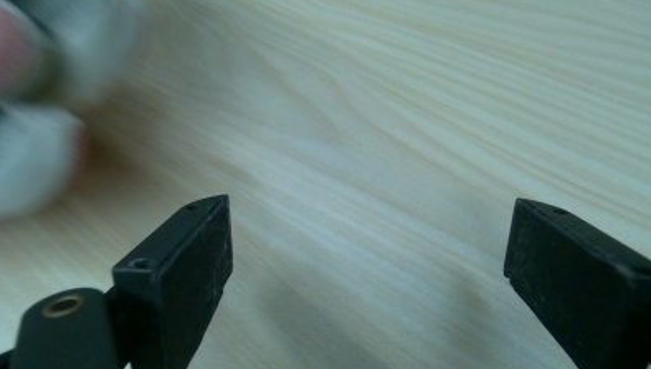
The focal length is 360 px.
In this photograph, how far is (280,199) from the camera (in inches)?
5.21

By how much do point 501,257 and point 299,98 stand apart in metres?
0.10

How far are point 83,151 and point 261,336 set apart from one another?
0.347 ft

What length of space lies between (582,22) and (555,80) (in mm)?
47

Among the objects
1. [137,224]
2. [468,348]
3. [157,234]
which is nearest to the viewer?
[157,234]

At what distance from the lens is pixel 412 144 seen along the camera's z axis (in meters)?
0.14

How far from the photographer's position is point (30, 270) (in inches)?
4.81

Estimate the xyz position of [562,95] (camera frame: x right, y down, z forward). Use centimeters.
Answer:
(10.4, -3.9, 15.4)

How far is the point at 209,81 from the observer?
164mm

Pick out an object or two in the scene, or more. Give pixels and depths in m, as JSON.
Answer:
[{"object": "glove", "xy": [33, 115], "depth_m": 0.103}]

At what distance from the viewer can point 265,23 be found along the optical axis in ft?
0.60

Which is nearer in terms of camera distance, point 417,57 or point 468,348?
point 468,348

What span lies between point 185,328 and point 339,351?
54 millimetres

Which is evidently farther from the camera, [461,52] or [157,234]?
[461,52]

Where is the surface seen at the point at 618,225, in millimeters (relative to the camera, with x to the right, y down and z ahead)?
(103, 15, 123)

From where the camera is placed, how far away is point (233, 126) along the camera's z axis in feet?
0.49

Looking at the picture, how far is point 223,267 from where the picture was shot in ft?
0.28

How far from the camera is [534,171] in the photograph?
13.5cm
